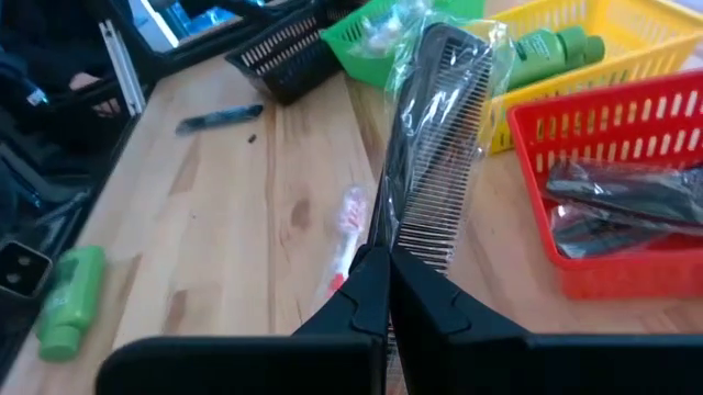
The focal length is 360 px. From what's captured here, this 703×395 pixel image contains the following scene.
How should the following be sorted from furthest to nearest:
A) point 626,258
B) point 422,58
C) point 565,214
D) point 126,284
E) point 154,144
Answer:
point 154,144, point 126,284, point 565,214, point 626,258, point 422,58

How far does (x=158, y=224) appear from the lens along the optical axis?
1.145ft

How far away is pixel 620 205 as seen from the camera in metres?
0.195

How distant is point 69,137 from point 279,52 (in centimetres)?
53.7

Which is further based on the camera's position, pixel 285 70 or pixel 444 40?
pixel 285 70

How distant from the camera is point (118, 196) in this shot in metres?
0.409

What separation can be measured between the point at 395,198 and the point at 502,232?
145mm

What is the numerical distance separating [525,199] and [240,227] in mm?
228

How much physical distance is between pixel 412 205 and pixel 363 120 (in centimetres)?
26.0

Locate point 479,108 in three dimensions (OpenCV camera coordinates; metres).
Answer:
(0.040, -0.030, 0.119)

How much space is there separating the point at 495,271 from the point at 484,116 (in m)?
0.126

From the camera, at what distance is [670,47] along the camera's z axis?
0.694 ft

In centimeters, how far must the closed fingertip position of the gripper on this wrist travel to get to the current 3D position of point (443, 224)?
2.2

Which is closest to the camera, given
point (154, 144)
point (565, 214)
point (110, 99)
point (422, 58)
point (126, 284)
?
point (422, 58)

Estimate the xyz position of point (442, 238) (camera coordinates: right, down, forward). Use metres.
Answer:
(0.028, 0.013, 0.119)

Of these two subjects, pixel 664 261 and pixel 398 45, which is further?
pixel 398 45

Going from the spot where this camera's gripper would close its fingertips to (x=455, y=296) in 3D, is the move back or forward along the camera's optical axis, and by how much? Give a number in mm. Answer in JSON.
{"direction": "back", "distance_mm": 38}

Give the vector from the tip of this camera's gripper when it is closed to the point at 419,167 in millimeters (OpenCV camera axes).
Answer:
(9, -28, 5)

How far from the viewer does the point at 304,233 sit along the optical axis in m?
0.283

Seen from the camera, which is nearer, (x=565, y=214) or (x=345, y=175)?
(x=565, y=214)

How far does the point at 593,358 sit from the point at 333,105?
0.382 meters

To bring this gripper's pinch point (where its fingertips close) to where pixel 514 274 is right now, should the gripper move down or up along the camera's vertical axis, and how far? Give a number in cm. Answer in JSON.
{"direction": "down", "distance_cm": 2.7}

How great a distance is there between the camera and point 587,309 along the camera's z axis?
7.36 inches

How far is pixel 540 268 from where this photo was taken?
20.8 cm

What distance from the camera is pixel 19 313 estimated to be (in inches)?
12.20

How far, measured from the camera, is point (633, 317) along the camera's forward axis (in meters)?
0.179

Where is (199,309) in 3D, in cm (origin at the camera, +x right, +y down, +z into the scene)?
(-11.8, 8.3, 26.4)
